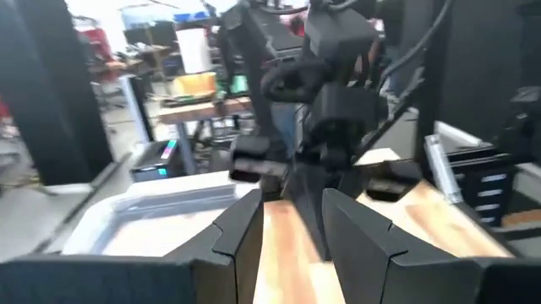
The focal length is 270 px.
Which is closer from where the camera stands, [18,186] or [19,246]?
[19,246]

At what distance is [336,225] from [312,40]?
0.683 ft

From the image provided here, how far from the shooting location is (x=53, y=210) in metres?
2.499

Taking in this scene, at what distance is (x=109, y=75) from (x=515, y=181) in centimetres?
529.9

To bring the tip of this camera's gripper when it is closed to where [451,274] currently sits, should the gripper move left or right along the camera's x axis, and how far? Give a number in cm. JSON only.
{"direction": "right", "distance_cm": 1.8}

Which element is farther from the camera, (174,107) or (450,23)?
(174,107)

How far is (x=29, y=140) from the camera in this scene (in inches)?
104.38

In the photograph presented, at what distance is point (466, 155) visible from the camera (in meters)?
0.695

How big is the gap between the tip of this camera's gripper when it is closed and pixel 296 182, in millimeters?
140

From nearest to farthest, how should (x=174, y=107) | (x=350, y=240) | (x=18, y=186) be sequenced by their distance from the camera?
(x=350, y=240), (x=174, y=107), (x=18, y=186)

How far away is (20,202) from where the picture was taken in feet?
8.855

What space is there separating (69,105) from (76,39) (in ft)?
2.347

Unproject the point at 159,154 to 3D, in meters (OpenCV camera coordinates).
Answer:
(-0.760, 0.003, 1.836)

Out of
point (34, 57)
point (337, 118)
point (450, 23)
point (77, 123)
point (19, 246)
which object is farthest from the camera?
point (77, 123)

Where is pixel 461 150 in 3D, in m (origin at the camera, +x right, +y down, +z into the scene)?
(0.500, -0.010, 0.715)

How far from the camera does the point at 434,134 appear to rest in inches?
24.14

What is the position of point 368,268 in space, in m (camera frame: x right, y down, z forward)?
(0.024, 0.029, 0.069)

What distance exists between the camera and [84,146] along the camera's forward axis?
9.038 ft

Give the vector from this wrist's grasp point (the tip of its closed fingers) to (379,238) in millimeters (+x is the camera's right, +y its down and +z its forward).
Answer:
(16, 1, -44)

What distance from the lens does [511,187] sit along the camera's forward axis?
678 millimetres

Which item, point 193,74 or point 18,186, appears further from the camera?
point 18,186

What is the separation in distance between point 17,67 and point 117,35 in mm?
2391

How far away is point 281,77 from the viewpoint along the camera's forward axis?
11.60 inches

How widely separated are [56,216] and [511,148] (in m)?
3.086

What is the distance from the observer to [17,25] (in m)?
2.239

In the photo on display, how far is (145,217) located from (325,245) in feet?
1.868

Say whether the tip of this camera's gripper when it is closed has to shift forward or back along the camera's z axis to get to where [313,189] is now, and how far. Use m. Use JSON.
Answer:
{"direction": "forward", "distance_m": 0.129}
